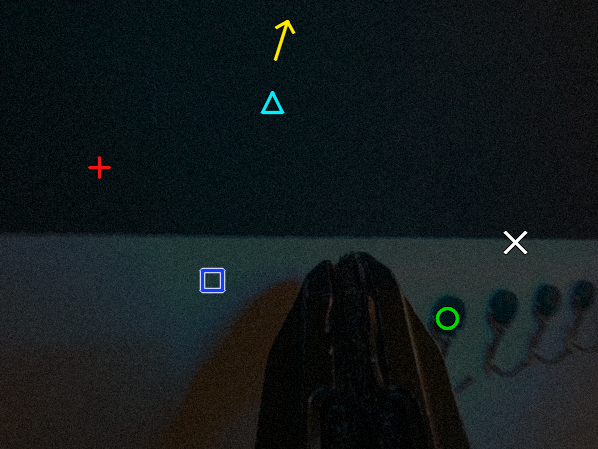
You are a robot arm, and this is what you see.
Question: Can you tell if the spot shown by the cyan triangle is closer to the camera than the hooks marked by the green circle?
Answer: Yep.

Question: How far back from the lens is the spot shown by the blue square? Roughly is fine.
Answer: 11 centimetres.

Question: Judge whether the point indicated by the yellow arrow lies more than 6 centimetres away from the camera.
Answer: Yep.

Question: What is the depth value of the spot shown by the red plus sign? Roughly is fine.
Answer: 10 centimetres.

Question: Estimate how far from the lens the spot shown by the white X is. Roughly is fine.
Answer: 18 centimetres.

